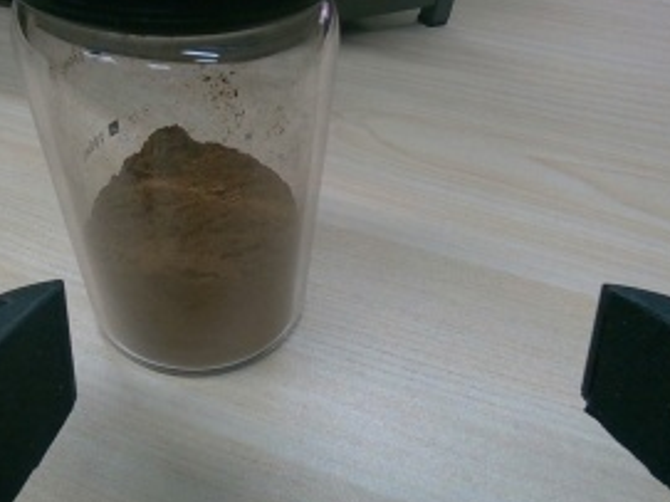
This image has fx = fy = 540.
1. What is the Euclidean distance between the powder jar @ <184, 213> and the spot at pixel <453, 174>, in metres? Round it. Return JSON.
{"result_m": 0.18}
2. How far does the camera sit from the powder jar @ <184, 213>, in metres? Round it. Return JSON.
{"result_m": 0.13}
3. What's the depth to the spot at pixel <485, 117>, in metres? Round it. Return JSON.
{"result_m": 0.33}
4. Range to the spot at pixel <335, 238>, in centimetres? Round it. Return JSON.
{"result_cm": 24}
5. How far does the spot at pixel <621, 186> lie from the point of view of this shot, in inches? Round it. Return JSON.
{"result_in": 11}
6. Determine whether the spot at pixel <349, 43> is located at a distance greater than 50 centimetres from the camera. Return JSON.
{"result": false}
